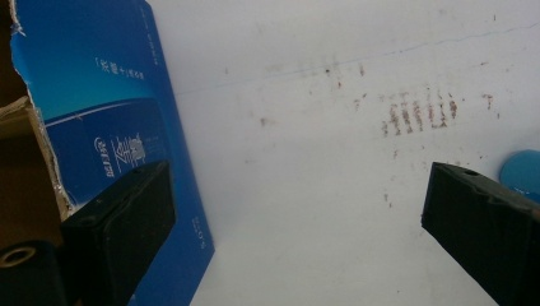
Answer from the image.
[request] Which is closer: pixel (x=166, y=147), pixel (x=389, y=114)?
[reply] pixel (x=166, y=147)
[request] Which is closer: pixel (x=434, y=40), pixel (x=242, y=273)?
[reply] pixel (x=434, y=40)
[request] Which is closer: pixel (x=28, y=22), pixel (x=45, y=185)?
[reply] pixel (x=28, y=22)
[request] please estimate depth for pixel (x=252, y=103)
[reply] 0.265 meters
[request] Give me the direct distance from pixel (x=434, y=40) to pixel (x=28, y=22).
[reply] 0.290 meters
